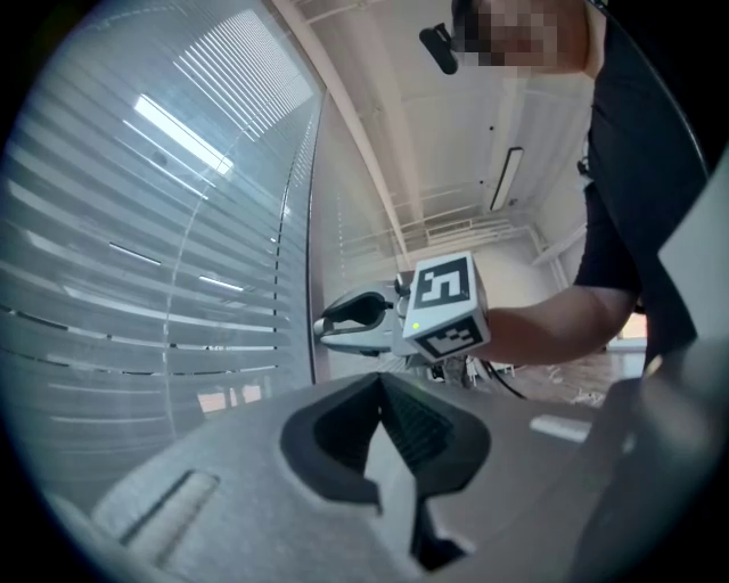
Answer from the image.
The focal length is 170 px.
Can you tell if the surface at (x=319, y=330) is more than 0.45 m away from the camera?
No.
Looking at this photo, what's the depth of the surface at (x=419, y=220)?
3.39 m.
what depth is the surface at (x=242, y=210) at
0.18 m.
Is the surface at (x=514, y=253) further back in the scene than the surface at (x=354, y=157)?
Yes.
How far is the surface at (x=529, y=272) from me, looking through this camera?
2.86 m.
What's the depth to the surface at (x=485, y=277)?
3.11 m.
